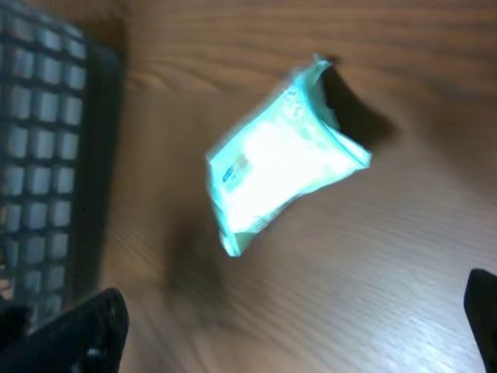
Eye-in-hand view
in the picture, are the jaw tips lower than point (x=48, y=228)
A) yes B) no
A) yes
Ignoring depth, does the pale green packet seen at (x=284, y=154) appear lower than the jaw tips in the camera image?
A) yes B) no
B) no
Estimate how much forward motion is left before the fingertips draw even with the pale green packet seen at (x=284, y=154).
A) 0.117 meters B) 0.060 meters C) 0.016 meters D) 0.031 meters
A) 0.117 meters
